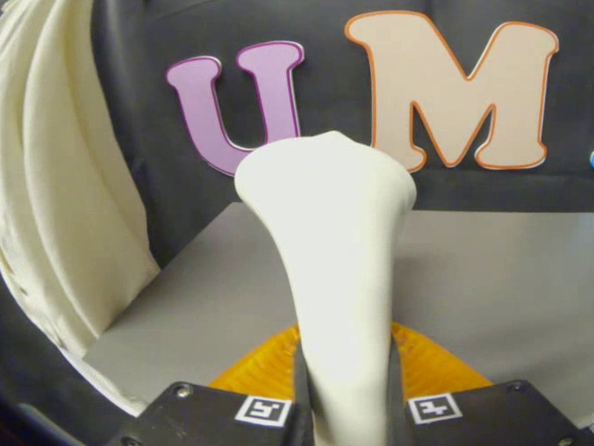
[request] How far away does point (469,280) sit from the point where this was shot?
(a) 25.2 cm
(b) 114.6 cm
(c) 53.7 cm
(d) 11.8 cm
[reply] (a) 25.2 cm
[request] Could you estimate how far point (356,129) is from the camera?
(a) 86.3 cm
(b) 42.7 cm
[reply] (b) 42.7 cm
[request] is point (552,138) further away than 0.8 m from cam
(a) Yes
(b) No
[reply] (b) No
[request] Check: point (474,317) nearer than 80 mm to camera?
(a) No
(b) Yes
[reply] (a) No
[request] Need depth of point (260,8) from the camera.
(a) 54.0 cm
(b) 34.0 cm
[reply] (b) 34.0 cm
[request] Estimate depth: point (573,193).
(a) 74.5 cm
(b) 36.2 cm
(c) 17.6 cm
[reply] (b) 36.2 cm
